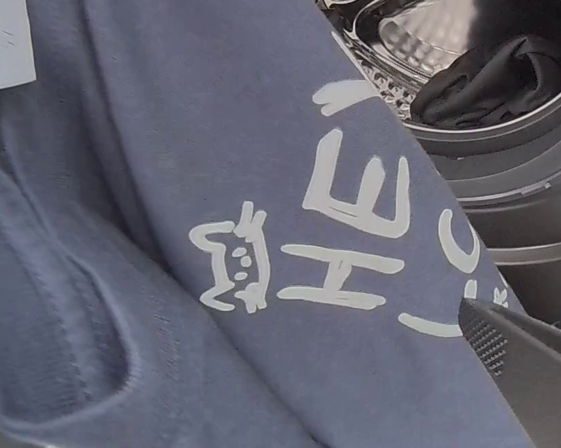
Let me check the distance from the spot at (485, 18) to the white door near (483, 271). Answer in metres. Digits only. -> white door not visible
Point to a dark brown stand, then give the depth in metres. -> no dark brown stand in view
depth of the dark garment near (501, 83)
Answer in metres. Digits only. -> 0.253
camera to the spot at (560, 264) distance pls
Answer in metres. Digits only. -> 0.244
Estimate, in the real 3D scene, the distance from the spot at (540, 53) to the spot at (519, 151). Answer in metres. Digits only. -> 0.079
